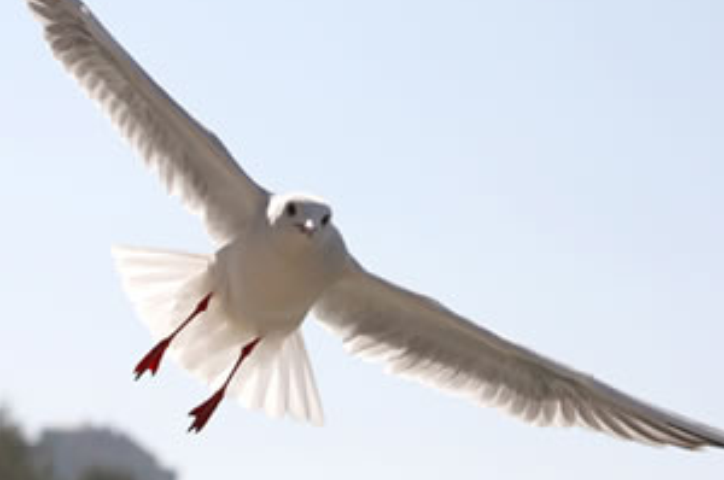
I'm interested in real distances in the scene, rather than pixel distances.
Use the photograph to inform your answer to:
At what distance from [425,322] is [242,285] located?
3.72 feet

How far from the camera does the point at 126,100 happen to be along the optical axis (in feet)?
34.6

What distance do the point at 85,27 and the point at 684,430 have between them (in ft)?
11.4

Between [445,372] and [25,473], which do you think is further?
[25,473]

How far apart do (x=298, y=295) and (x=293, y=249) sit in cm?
34

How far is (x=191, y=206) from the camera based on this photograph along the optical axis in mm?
10522

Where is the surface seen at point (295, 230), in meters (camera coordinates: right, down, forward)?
(-0.30, -0.04, 9.47)

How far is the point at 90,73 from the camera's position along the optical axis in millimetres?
10521

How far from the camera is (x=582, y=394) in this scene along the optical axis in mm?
10374

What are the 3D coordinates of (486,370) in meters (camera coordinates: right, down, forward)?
(0.63, 0.66, 10.66)

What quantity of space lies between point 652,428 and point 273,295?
1910 mm

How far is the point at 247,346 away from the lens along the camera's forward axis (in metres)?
10.3

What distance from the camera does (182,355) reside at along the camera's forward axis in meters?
10.3

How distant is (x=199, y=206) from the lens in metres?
10.5

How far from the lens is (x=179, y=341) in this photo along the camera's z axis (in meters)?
10.3

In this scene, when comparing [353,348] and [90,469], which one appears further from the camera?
[90,469]

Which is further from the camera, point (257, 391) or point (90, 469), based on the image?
point (90, 469)

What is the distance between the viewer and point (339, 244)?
9.74 metres

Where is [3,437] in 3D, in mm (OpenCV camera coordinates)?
(-8426, 4649, 49785)

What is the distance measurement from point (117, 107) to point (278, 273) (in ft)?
4.93

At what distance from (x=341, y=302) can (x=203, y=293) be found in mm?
770
